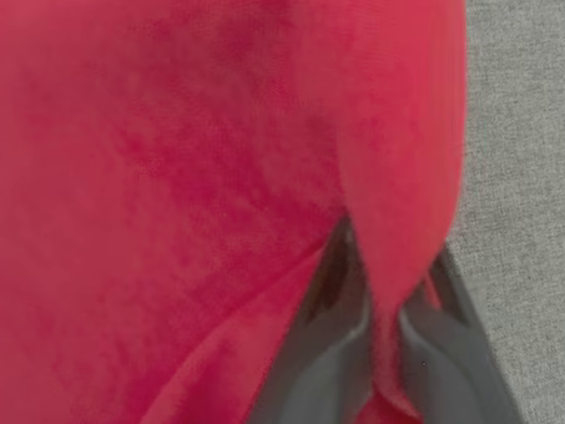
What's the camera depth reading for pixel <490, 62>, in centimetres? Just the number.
20.0
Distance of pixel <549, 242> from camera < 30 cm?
yes
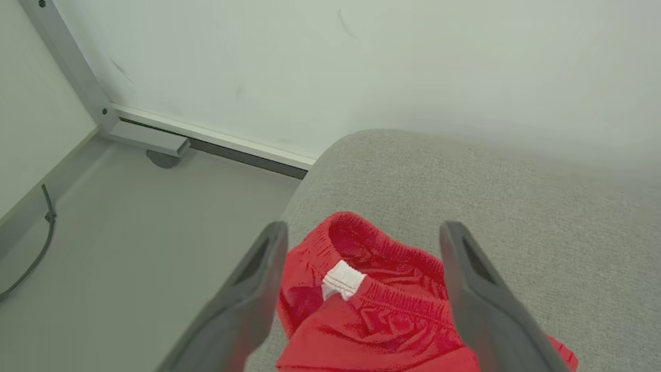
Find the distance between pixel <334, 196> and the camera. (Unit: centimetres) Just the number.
33.6
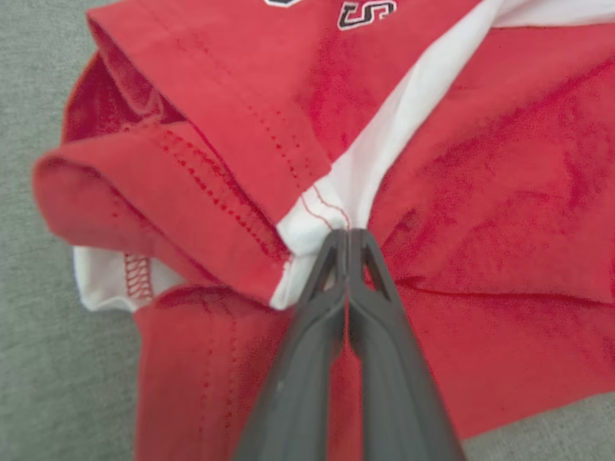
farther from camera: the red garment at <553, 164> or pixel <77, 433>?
red garment at <553, 164>
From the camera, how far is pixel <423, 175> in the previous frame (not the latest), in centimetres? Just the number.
33.1
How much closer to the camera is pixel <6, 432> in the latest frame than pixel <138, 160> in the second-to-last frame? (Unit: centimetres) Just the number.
69.8
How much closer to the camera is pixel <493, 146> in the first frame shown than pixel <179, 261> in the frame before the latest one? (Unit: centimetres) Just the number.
43.4
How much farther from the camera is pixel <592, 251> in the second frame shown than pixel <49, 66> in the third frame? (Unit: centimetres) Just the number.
13.4
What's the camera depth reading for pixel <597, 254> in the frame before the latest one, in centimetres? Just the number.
26.6
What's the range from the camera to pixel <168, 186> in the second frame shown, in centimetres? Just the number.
74.1
